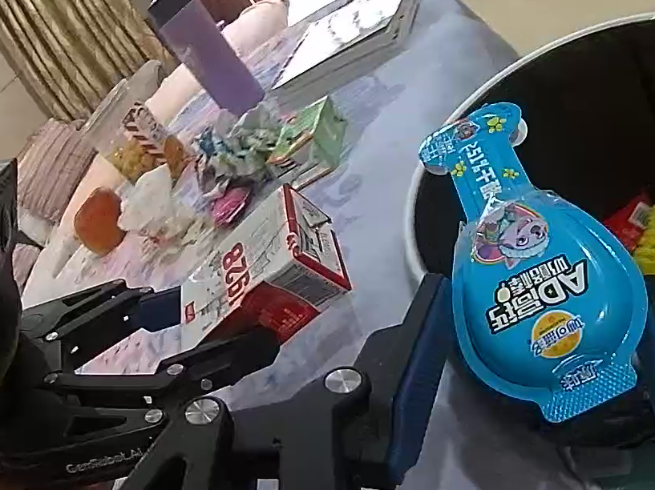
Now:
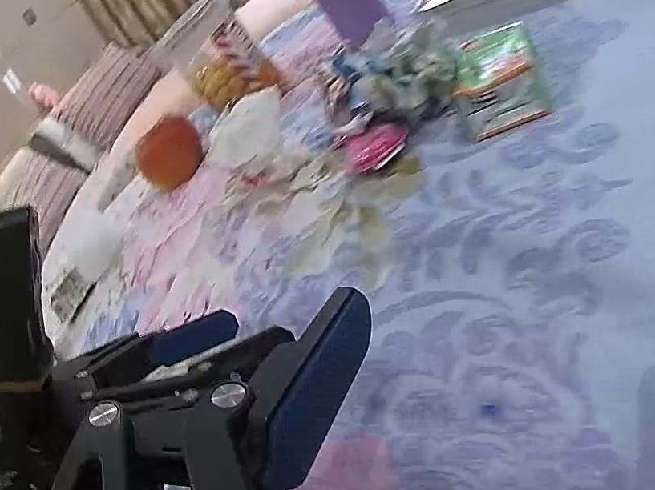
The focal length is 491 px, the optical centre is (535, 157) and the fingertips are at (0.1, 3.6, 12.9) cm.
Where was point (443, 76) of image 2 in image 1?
[269, 147]
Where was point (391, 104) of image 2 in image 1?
[235, 173]
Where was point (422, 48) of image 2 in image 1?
[252, 128]
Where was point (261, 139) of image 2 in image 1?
[159, 206]
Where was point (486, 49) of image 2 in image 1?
[301, 121]
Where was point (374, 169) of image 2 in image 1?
[225, 222]
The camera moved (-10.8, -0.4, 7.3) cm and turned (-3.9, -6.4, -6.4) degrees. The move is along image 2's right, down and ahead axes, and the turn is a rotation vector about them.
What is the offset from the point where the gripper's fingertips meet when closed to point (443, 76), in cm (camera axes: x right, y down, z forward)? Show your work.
In image 1: (269, 147)
Lens distortion: too large to triangulate
Depth by eye ≈ 28.6 cm
Right of the camera ≈ -5.5 cm
Down from the camera ≈ -4.9 cm
From the fingertips = (right, down, depth) − fingertips = (-5.5, -4.9, 28.6) − (0.1, 3.6, 12.9) = (-5.6, -8.5, 15.7) cm
Between the fingers? no
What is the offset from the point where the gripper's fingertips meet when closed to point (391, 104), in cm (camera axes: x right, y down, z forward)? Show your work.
In image 1: (235, 173)
Lens distortion: too large to triangulate
Depth by eye ≈ 28.6 cm
Right of the camera ≈ -8.7 cm
Down from the camera ≈ -3.2 cm
From the fingertips = (right, down, depth) − fingertips = (-8.7, -3.2, 28.6) − (0.1, 3.6, 12.9) = (-8.8, -6.8, 15.7) cm
Between the fingers? no
